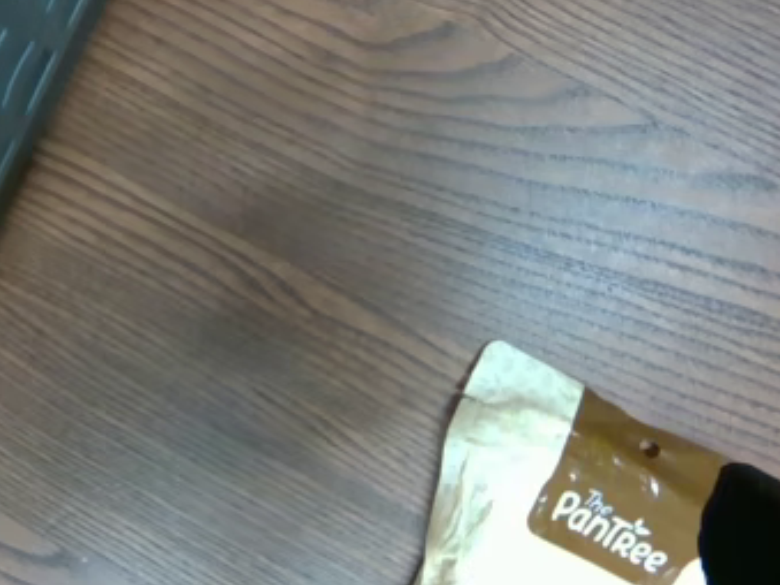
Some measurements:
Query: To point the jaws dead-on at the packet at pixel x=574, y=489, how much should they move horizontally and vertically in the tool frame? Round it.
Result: 4 inches to the right; 6 inches down
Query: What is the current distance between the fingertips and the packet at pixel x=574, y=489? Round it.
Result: 10 inches
